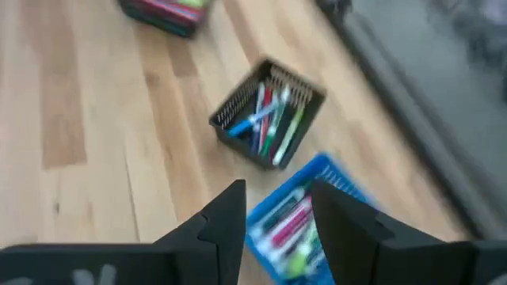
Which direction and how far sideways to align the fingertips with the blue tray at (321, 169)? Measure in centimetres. Right: 7.6cm.
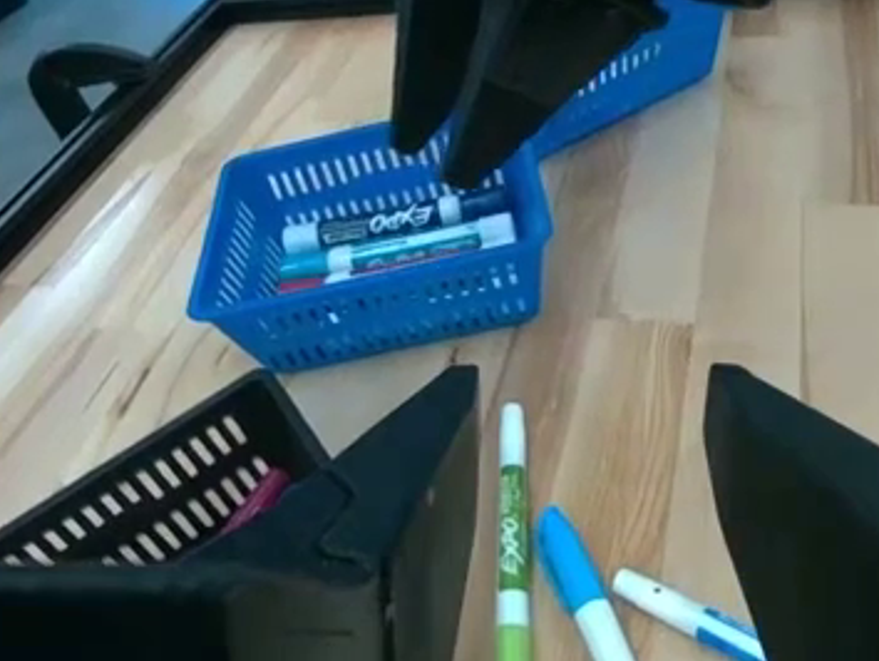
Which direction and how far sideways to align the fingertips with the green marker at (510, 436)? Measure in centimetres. Left: 1.6cm.
